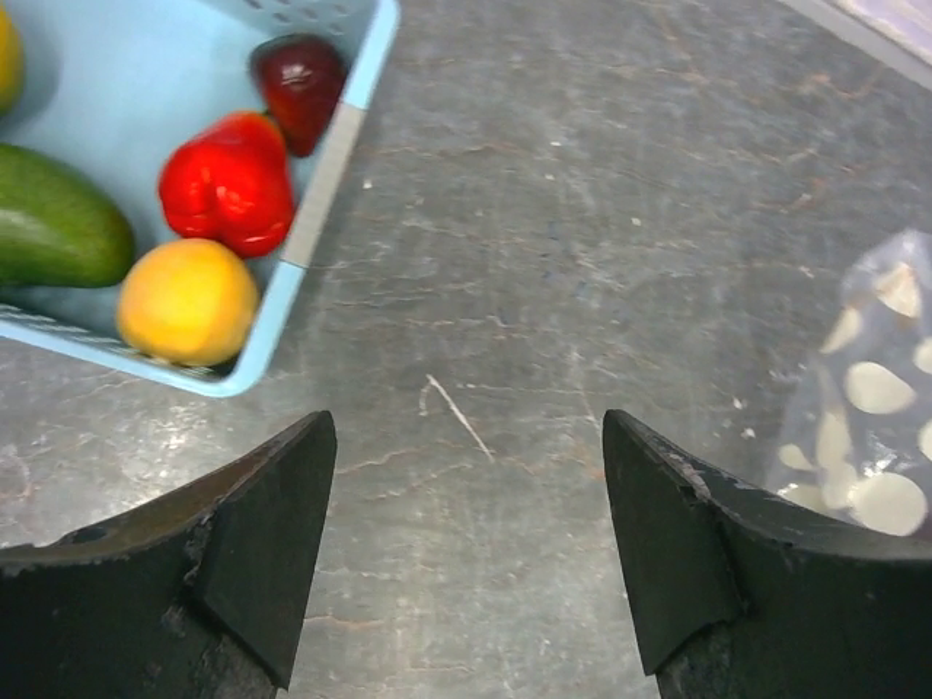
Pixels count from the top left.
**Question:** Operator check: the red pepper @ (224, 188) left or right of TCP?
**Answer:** Left.

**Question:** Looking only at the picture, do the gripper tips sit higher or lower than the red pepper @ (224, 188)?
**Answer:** Lower.

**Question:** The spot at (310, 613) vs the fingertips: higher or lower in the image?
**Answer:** Lower.

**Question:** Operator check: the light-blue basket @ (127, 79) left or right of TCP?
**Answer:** Left.

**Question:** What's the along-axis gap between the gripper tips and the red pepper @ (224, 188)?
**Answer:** Around 0.146 m.

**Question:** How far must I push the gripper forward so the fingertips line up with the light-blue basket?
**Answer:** Around 0.224 m.

